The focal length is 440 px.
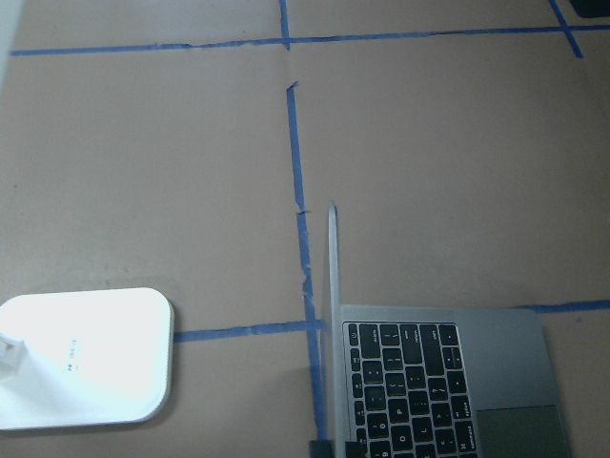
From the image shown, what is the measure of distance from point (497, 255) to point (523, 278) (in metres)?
0.034

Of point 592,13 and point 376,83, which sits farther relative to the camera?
point 592,13

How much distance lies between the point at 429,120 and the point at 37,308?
18.79 inches

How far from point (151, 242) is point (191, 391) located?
0.163m

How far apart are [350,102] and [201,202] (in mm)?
227

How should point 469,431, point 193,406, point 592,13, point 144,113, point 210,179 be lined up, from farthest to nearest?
point 592,13 → point 144,113 → point 210,179 → point 193,406 → point 469,431

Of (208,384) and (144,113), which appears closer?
(208,384)

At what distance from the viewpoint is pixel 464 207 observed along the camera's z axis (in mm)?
492

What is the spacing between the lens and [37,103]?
0.566 meters

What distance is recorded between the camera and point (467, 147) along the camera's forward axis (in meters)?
0.529

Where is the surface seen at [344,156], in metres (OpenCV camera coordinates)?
(0.046, -0.090, 0.525)

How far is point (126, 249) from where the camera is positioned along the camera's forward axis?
47.2cm

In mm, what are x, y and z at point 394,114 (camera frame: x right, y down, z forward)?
(111, -147, 554)

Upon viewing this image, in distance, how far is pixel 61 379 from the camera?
39.2cm

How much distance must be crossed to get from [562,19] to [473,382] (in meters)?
0.547

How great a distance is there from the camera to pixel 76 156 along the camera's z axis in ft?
1.733

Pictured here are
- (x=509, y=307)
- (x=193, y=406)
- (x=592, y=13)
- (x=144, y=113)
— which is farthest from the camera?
(x=592, y=13)

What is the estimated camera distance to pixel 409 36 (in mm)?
618

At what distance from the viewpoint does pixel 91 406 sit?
0.382m

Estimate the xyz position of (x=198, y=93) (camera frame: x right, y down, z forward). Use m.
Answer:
(-0.137, -0.177, 0.571)

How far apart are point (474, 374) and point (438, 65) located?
0.403 m

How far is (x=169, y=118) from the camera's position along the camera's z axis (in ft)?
1.815

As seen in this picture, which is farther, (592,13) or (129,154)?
(592,13)
